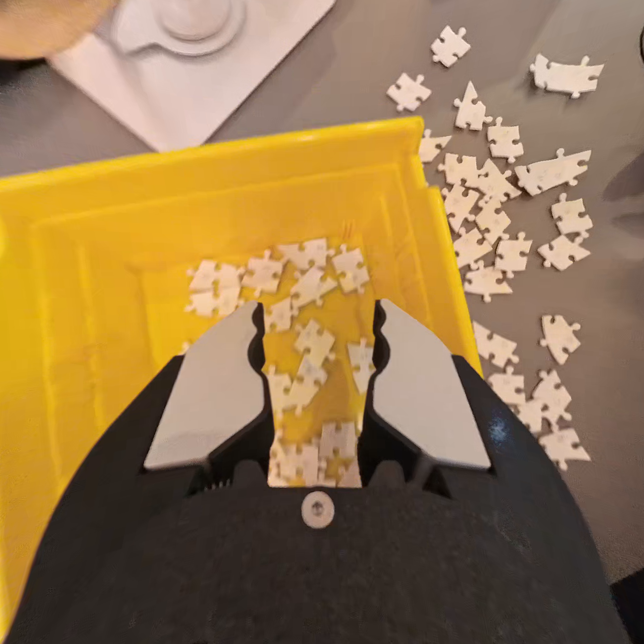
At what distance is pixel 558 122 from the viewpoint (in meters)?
0.238

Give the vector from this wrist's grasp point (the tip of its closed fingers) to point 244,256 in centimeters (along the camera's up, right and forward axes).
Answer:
(4.4, -6.2, 7.7)

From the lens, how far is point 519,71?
0.242 metres

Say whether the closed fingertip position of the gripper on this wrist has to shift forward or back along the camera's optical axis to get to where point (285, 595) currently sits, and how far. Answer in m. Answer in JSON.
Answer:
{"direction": "back", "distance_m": 0.103}

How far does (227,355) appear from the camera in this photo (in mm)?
91

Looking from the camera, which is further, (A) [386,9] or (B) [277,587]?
(A) [386,9]

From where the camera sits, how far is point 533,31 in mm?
245

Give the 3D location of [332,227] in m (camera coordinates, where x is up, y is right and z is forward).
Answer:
(0.072, 0.008, 0.207)

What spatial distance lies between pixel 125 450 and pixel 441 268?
5.22 inches

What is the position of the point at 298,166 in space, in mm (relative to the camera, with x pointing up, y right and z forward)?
(80, -12, 139)

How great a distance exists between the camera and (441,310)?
0.133m

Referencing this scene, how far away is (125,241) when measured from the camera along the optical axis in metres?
0.174

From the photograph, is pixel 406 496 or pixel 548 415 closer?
pixel 406 496

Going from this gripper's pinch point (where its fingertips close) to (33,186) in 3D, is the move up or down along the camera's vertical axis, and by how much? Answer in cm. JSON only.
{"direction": "up", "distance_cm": 5.1}

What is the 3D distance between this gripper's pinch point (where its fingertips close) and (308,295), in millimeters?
75

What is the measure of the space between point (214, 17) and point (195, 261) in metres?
0.210

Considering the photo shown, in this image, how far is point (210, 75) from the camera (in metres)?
0.233

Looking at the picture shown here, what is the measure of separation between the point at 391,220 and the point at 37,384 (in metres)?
0.208

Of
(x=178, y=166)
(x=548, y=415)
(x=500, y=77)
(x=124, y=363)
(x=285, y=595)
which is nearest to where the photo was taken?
(x=285, y=595)

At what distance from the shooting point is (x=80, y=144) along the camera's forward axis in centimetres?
22.9

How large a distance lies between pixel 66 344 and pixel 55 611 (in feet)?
0.495

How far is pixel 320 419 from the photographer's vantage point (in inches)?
8.28

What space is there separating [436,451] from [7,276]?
7.63 inches

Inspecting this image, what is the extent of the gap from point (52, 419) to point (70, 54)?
0.303 m

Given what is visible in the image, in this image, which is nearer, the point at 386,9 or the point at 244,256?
the point at 244,256

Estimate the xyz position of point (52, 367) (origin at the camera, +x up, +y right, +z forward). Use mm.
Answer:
(-24, -139, 140)

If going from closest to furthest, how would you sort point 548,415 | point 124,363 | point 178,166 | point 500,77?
point 178,166, point 124,363, point 548,415, point 500,77
